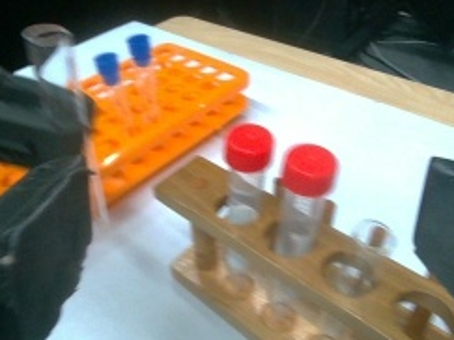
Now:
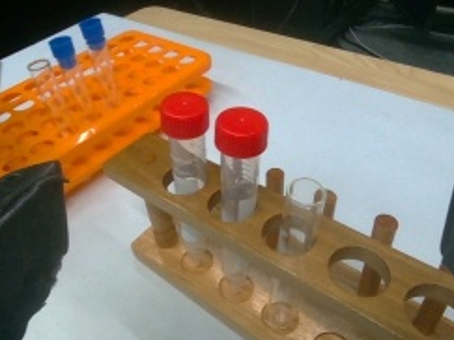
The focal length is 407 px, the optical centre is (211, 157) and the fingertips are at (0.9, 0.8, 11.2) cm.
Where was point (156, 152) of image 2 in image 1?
[206, 177]
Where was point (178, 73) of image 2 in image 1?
[216, 90]
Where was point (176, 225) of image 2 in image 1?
[219, 249]
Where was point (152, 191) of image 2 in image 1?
[202, 216]
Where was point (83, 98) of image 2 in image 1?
[122, 110]
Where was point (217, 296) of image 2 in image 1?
[259, 323]
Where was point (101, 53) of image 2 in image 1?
[146, 69]
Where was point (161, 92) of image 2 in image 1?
[200, 108]
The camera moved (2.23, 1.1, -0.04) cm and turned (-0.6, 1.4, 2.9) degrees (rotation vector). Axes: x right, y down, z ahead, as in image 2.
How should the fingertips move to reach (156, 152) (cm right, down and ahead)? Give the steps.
Same point in image 1: (206, 177)
Lens distortion: small
Without the rotation = (206, 177) rotated by (0.6, -1.4, -2.9) degrees = (197, 173)
Shift in x = 197 − 156 = 41 px
Pixels from centre = 197 − 211 = -14 px
Depth = (focal length × move right − pixels from centre × move ahead) / shift = (407 × 2.23 − (-14) × (-0.04)) / 41 = (907.61 − 0.56) / 41 = 907.05 / 41 = 22.1 cm
Right of the camera = (x − centre x) × depth / focal length = (156 − 211) × 22.1 / 407 = -3.0 cm
Down from the camera = (y − centre y) × depth / focal length = (152 − 157) × 22.1 / 407 = -0.3 cm
From the fingertips = (right, down, depth) − fingertips = (-3.0, -0.3, 22.1) − (0.9, 0.8, 11.2) = (-3.9, -1.1, 10.9) cm
If I closed now, would that point be between the fingertips? no
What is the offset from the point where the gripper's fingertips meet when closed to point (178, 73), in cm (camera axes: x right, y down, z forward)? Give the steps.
Same point in image 1: (216, 90)
Lens distortion: small
Without the rotation = (216, 90) rotated by (0.6, -1.4, -2.9) degrees = (203, 86)
Shift in x = 203 − 178 = 25 px
Pixels from centre = 203 − 211 = -8 px
Depth = (focal length × move right − pixels from centre × move ahead) / shift = (407 × 2.23 − (-8) × (-0.04)) / 25 = (907.61 − 0.32) / 25 = 907.29 / 25 = 36.3 cm
Right of the camera = (x − centre x) × depth / focal length = (178 − 211) × 36.3 / 407 = -2.9 cm
Down from the camera = (y − centre y) × depth / focal length = (73 − 157) × 36.3 / 407 = -7.5 cm
From the fingertips = (right, down, depth) − fingertips = (-2.9, -7.5, 36.3) − (0.9, 0.8, 11.2) = (-3.8, -8.3, 25.1) cm
If I closed now, would that point be between the fingertips? no
